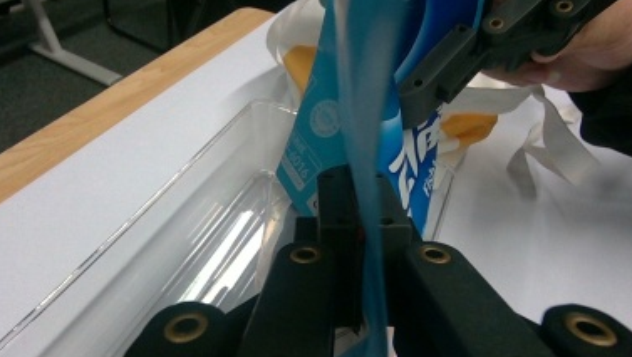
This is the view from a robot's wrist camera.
Locate the tray and estimate the distance from the camera (millimetres).
x=168, y=237, 281 mm
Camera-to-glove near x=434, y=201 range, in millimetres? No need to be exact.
no glove visible
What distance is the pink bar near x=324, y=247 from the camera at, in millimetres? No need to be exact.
not visible
